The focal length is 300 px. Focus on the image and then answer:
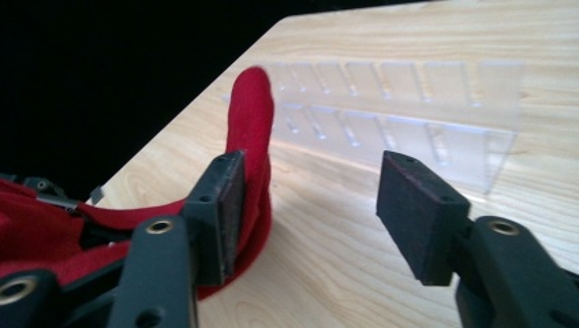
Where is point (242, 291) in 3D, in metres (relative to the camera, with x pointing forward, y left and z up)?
(0.258, 0.041, -0.112)

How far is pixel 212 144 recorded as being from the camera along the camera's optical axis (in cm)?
43.7

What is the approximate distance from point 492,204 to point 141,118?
0.842 metres

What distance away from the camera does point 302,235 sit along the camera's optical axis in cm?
26.6

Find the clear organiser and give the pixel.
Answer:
(411,111)

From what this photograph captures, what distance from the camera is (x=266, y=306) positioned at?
0.239 metres

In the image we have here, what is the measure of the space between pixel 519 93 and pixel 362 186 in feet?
0.445

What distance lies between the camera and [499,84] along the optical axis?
216mm

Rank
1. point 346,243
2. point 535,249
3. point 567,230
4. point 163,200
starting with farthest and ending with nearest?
point 163,200, point 346,243, point 567,230, point 535,249

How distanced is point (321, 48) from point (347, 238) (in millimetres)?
340

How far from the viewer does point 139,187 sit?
1.481 ft

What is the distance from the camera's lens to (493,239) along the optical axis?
0.209ft

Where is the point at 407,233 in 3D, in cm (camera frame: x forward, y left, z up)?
(8.6, -3.5, -2.0)

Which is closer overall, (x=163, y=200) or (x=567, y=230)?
(x=567, y=230)

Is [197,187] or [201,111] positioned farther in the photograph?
[201,111]

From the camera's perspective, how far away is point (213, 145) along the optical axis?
434mm

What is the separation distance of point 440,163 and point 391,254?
0.077m

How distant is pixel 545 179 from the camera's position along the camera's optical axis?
20.4 cm
